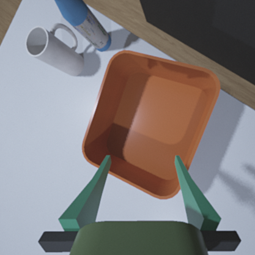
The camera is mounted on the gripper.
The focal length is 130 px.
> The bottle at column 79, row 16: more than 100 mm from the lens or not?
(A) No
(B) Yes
B
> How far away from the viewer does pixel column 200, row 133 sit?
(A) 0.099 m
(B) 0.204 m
B
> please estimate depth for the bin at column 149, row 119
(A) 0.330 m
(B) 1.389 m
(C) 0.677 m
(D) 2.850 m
A
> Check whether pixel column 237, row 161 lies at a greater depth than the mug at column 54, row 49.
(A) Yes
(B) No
B
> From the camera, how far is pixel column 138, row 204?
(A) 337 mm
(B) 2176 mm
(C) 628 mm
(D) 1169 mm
A
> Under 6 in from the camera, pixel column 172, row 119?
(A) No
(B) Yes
A
